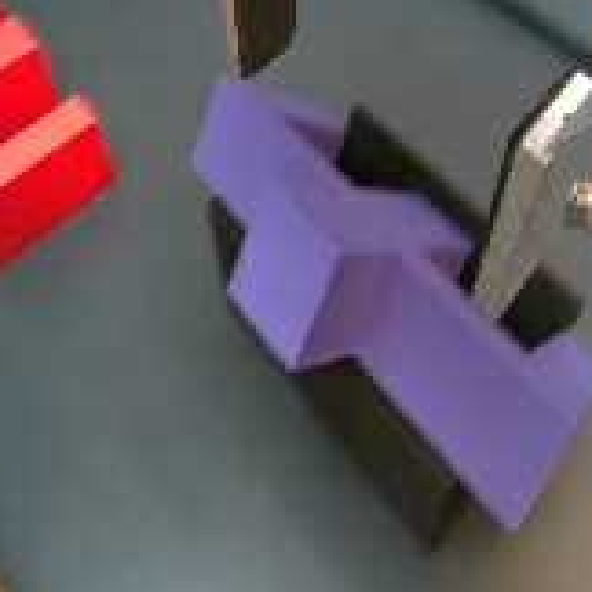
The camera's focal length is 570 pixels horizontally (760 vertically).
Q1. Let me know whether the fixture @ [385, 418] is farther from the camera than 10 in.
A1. no

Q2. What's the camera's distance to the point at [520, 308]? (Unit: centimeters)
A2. 22.1 cm

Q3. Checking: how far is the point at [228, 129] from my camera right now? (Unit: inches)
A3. 8.7 in

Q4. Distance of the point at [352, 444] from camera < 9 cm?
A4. no

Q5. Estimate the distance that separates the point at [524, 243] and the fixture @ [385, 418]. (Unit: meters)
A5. 0.078 m

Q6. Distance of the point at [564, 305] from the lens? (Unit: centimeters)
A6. 21.1 cm

